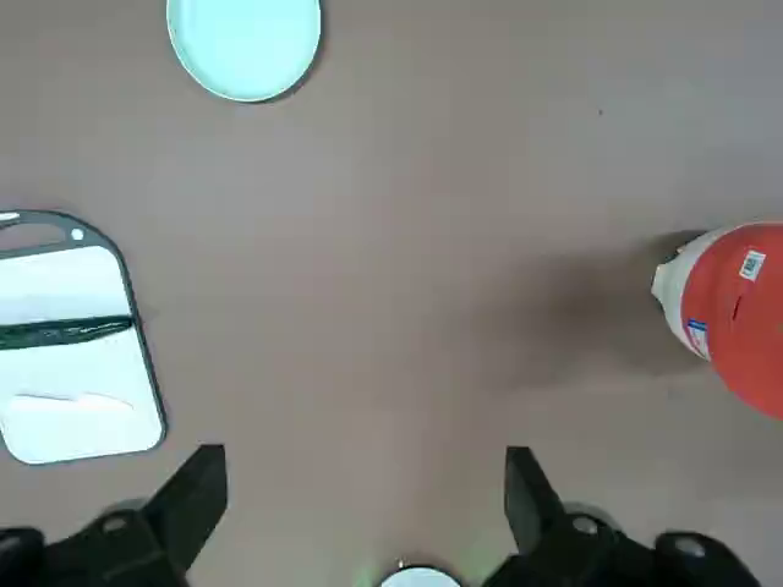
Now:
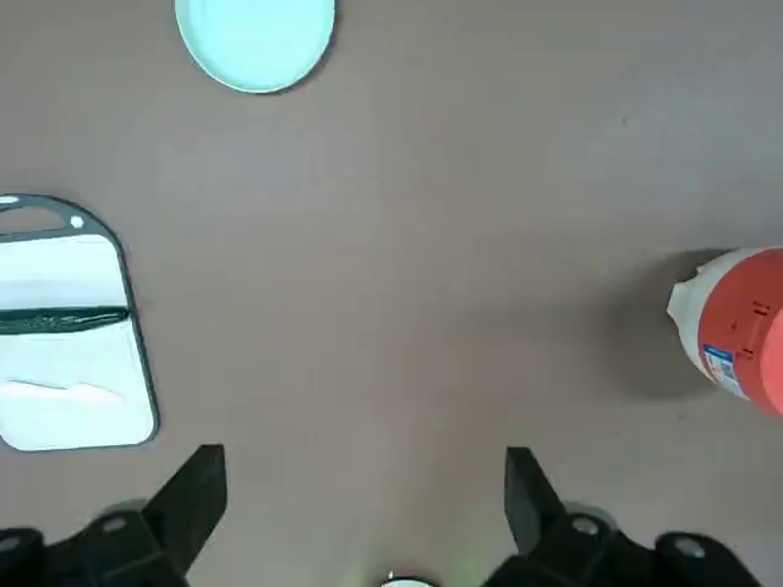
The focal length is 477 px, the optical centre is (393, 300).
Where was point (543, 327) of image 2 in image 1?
[536, 313]
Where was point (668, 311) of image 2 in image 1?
[652, 291]
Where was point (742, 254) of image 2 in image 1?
[718, 233]
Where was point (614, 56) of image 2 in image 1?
[588, 53]
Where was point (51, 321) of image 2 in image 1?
[57, 333]
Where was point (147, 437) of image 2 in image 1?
[155, 443]
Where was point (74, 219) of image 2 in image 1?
[74, 232]
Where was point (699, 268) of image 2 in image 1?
[679, 249]
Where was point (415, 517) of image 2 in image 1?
[422, 507]
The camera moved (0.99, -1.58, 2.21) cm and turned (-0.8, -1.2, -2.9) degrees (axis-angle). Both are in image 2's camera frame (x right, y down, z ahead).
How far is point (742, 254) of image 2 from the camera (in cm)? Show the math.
In image 1: (718, 233)
Lens distortion: small
With the camera's turn undone = (718, 233) rotated by (0.8, 1.2, 2.9) degrees = (737, 242)
Shift in y = 242 − 254 = -12 px
Pixels from centre = 242 − 300 = -58 px
Depth = (focal length × move down − pixels from centre × move ahead) / shift = (477 × (-1.58) − (-58) × 2.21) / (-12) = (-753.66 − (-128.18)) / (-12) = -625.48 / (-12) = 52.1 cm
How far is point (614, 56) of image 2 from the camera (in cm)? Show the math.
In image 1: (588, 53)
Lens distortion: small
With the camera's turn undone = (588, 53) rotated by (0.8, 1.2, 2.9) degrees = (614, 53)
Shift in y = 53 − 56 = -3 px, too small to triangulate
Depth ≈ 55.1 cm
